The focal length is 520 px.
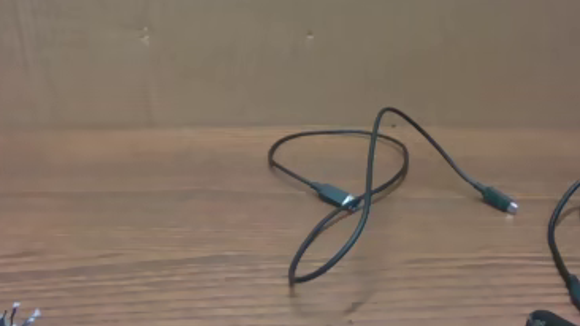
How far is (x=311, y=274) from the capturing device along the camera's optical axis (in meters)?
0.378

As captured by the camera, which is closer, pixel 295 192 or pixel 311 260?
pixel 311 260

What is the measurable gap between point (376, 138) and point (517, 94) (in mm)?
178

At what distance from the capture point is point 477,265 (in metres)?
0.401

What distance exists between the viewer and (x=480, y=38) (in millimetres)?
588

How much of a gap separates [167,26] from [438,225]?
0.370m

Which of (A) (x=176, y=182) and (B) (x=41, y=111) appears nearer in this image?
(A) (x=176, y=182)

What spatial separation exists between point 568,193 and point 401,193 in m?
0.150

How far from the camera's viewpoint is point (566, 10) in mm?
572

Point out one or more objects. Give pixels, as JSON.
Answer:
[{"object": "looped cable", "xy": [343, 200]}]

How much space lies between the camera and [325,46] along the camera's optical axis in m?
0.594

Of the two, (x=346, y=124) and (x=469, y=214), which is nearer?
(x=469, y=214)

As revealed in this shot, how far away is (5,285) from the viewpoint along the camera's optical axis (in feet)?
1.241

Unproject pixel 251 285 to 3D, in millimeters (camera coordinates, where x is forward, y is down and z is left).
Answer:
(381, 90, 29)

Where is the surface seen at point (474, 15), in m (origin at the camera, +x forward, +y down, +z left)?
(0.576, -0.166, -0.206)

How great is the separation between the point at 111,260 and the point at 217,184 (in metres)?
0.139

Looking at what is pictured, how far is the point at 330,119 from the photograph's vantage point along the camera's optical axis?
63.6cm

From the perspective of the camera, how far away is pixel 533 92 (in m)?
0.616
